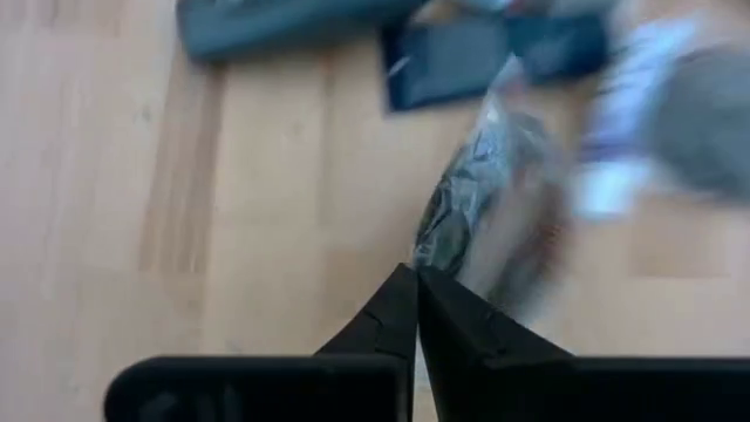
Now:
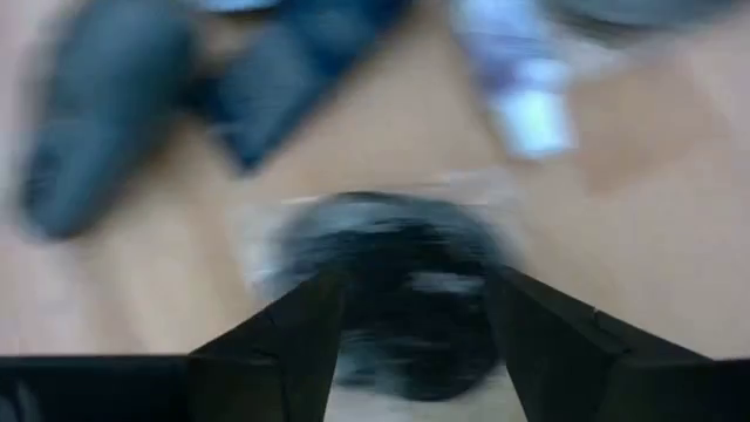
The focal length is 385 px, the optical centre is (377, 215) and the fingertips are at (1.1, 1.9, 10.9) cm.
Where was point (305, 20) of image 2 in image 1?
[520, 37]
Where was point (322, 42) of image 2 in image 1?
[527, 58]
